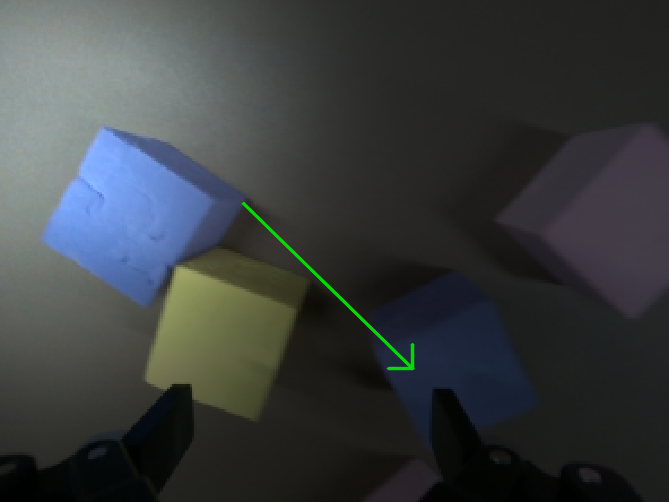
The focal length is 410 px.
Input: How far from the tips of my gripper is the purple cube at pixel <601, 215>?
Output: 149 mm away.
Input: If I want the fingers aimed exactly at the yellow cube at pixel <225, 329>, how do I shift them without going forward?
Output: Go 43 mm to the left and 25 mm up.
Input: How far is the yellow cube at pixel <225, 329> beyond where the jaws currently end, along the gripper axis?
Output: That'd be 28 mm.
